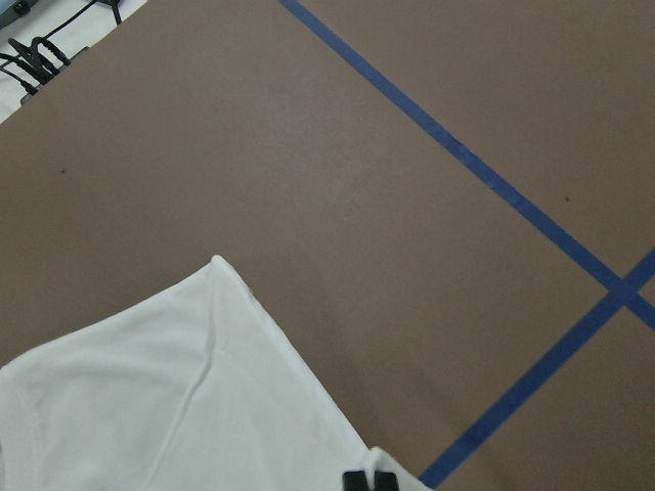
does point [427, 370] sit closer to the lens than point [326, 116] does
Return a boolean.
Answer: True
Please tell me the depth of point [56, 444] as seen from the camera. [centimetres] Digits only.
Answer: 29.4
Is the distance from the camera to point [73, 378] greater than the distance to point [147, 121]? Return a boolean.
Answer: False
